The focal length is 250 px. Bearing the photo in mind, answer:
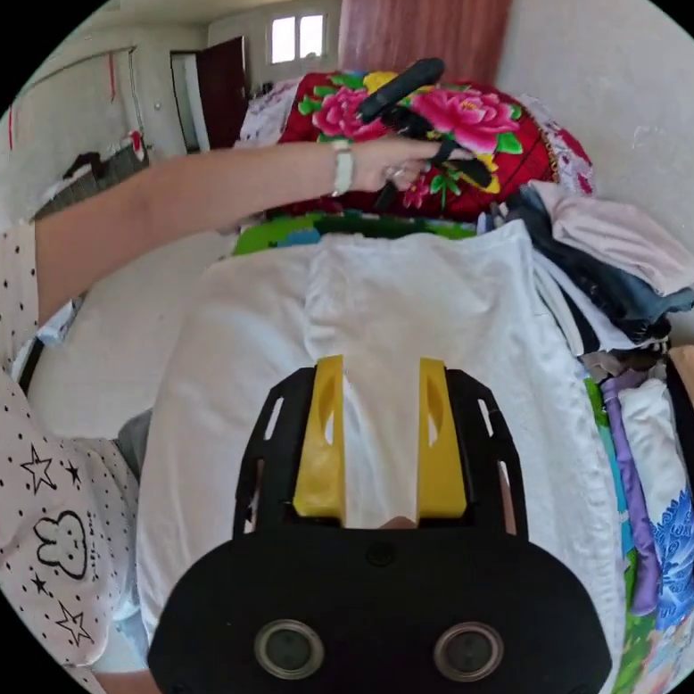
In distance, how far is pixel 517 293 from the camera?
1.289ft

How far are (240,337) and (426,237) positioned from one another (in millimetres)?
394

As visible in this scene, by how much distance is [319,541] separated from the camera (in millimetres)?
46

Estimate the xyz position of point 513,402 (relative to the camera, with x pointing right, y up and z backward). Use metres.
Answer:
(0.232, -0.076, -0.298)

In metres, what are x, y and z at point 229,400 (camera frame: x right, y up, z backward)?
(-0.177, -0.077, -0.353)

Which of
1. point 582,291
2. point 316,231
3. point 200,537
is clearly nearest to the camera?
point 200,537

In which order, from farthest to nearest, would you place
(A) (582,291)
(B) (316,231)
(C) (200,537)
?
(B) (316,231) > (A) (582,291) > (C) (200,537)

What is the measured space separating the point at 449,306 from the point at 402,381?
165 millimetres

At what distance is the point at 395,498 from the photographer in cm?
24.8

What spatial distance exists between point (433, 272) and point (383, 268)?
93 mm

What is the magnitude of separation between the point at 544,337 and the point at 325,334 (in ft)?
1.21

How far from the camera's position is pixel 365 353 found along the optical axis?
359 mm

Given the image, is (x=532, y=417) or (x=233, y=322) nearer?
(x=532, y=417)

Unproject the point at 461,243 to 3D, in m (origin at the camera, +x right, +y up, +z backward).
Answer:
(0.233, 0.222, -0.469)

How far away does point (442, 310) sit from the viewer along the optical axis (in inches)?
15.60

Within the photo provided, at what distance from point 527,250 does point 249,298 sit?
53.7 cm

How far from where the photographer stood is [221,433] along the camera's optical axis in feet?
1.08

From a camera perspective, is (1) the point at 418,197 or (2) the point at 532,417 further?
(1) the point at 418,197

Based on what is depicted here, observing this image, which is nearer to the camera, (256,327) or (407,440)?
(407,440)

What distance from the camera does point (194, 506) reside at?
0.27 m

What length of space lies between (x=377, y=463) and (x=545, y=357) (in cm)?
32.0

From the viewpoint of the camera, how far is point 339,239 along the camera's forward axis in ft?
1.61

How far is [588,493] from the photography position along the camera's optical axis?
0.20m
